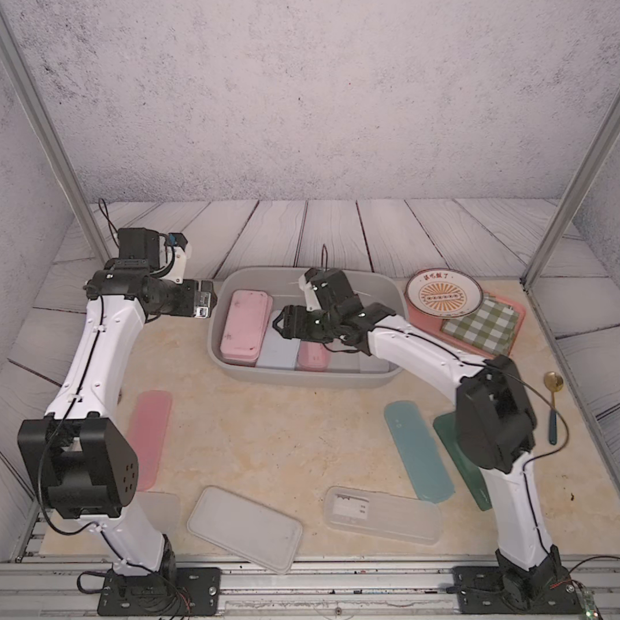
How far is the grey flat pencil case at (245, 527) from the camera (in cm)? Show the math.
Physical span ≈ 20.9 cm
Edges: (193, 505), (297, 549)
Span in the image = √((297 - 193)² + (549 - 505)²) = 113 px
Focal length ≈ 440 px
Depth = focal length · physical span / span in the image = 440 · 20.9 / 113 = 81.4 cm
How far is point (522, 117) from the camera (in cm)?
92.4
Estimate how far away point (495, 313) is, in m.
1.138
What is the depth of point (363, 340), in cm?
69.7
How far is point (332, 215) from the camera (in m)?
1.111
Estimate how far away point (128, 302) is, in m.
0.568
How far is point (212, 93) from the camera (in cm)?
89.2
